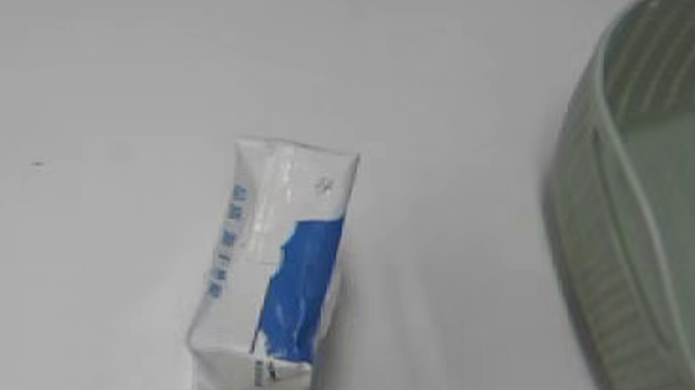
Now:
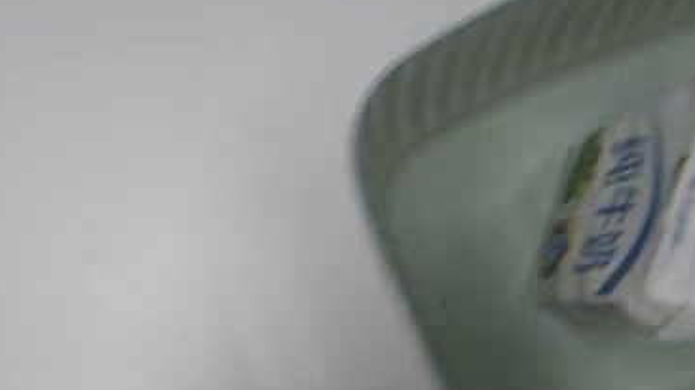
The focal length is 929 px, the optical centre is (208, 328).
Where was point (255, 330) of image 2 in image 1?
[431, 279]
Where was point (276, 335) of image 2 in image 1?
[451, 288]
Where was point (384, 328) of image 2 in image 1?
[561, 299]
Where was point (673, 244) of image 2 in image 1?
out of view
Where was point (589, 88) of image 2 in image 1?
out of view
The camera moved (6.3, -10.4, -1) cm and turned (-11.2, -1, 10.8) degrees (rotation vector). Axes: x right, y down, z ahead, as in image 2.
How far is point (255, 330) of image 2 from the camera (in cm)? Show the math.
In image 1: (431, 279)
Lens distortion: small
Corrected for the turn = (431, 279) rotated by (11.2, 1, -10.8) degrees = (425, 48)
Parallax in y = 48 − 330 = -282 px
Pixels from centre = 48 − 328 = -280 px
Depth = (focal length × move down − pixels from centre × move ahead) / parallax = (929 × (-10.4) − (-280) × (-1)) / (-282) = (-9661.6 − 280) / (-282) = -9941.6 / (-282) = 35.3 cm
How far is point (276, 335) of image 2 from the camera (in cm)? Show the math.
In image 1: (451, 288)
Lens distortion: small
Corrected for the turn = (451, 288) rotated by (11.2, 1, -10.8) degrees = (447, 54)
Parallax in y = 54 − 335 = -281 px
Pixels from centre = 54 − 328 = -274 px
Depth = (focal length × move down − pixels from centre × move ahead) / parallax = (929 × (-10.4) − (-274) × (-1)) / (-281) = (-9661.6 − 274) / (-281) = -9935.6 / (-281) = 35.4 cm
